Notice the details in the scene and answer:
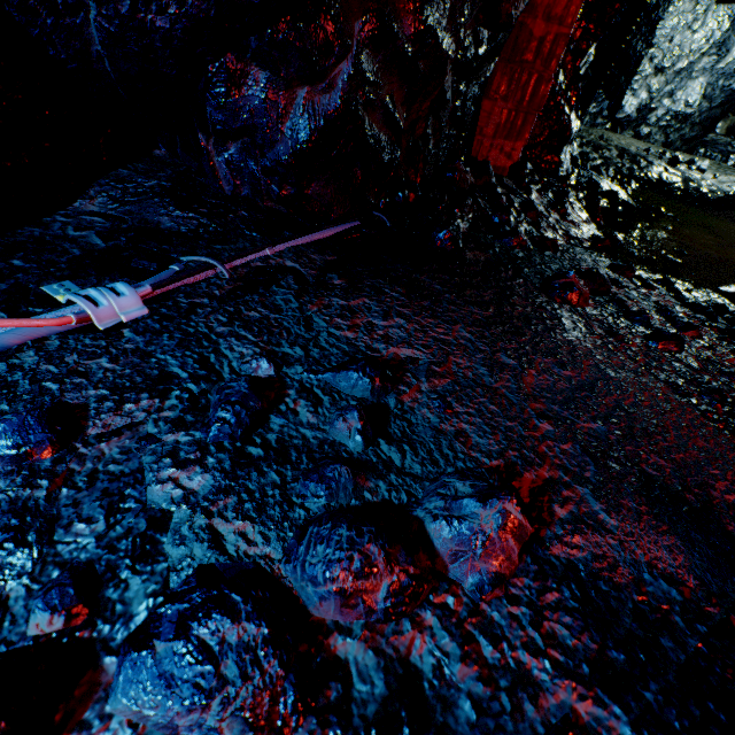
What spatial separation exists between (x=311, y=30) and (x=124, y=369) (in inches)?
68.7

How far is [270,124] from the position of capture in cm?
201

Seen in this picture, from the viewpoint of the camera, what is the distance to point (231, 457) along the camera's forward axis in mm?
1052

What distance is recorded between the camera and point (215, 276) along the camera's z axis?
1.77 meters

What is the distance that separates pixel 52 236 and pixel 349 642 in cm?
218

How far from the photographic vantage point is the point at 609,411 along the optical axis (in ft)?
4.98

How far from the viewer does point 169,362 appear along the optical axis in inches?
50.7

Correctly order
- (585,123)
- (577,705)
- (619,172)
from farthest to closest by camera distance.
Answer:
(585,123) > (619,172) > (577,705)

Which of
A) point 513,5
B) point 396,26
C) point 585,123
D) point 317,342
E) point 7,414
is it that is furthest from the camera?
point 585,123

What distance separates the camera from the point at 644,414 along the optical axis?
61.0 inches

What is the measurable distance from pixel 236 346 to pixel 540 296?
182 cm

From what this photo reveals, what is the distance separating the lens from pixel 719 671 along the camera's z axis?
0.87m

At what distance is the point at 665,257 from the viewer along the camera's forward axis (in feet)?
12.2

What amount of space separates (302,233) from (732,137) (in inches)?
580

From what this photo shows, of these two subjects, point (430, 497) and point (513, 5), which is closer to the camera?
point (430, 497)

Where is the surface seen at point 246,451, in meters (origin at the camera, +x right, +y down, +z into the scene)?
(-0.36, 0.25, 1.08)

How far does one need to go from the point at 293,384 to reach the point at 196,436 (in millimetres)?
370

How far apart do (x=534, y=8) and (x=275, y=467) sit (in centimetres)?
433

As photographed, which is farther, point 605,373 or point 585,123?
point 585,123

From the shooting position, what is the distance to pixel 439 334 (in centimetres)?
174

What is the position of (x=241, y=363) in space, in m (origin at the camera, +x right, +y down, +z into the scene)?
(-0.46, -0.01, 1.34)

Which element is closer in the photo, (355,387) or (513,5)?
(355,387)

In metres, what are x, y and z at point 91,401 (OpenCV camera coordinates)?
(-0.83, 0.10, 1.11)
